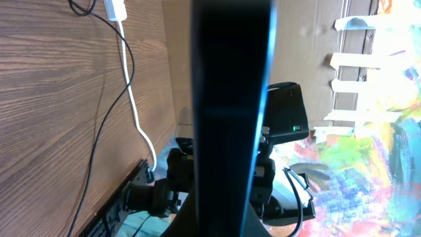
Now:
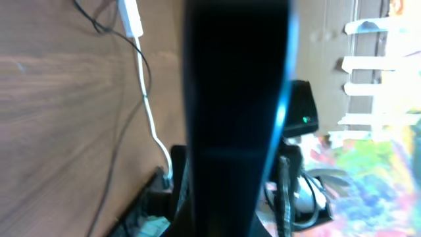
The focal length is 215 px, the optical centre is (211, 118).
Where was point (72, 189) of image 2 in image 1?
[44, 182]
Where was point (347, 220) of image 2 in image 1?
[327, 212]
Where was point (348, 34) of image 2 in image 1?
[338, 30]
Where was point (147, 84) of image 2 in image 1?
[130, 72]
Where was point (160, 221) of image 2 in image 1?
[142, 213]
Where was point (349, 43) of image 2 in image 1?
[338, 39]
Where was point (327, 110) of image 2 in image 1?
[314, 105]
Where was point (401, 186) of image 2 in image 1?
[378, 180]
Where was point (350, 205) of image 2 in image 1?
[330, 197]
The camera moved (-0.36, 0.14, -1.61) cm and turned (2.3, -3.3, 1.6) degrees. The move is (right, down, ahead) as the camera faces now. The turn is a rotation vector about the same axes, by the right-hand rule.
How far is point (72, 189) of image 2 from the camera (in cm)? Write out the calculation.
In image 1: (44, 182)
Lens distortion: small
Corrected for the turn = (44, 182) rotated by (-2.3, 3.3, -1.6) degrees = (63, 193)
Shift in x = 63 - 72 = -9 px, too small to triangulate
Estimated depth ~ 37.5 cm
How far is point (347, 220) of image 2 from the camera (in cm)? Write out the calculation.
In image 1: (327, 212)
Lens distortion: small
Corrected for the turn = (327, 212) rotated by (-2.3, 3.3, -1.6) degrees = (349, 222)
Shift in x = 349 - 347 = 2 px, too small to triangulate
Estimated depth ~ 108.1 cm
